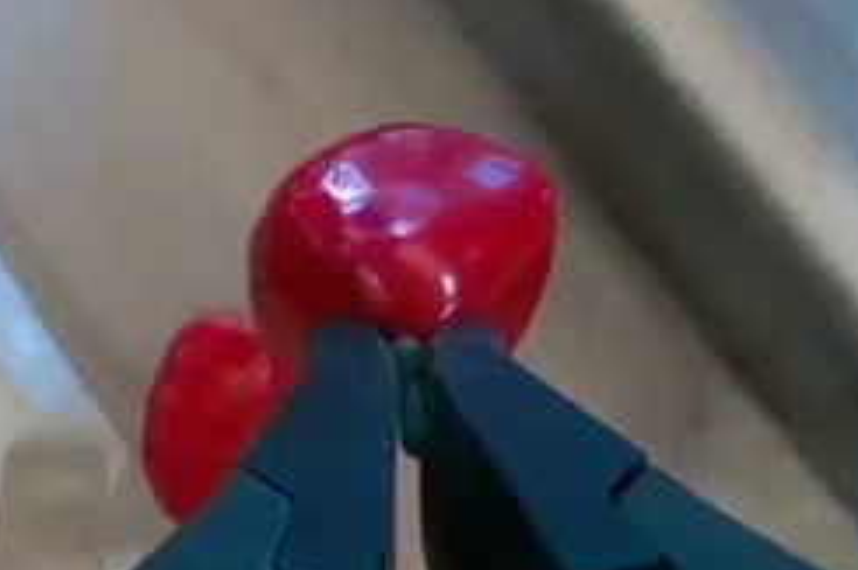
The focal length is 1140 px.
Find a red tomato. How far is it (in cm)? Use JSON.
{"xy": [407, 229], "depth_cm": 11.1}
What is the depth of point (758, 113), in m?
0.210
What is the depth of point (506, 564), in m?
0.072
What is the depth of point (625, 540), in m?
0.065
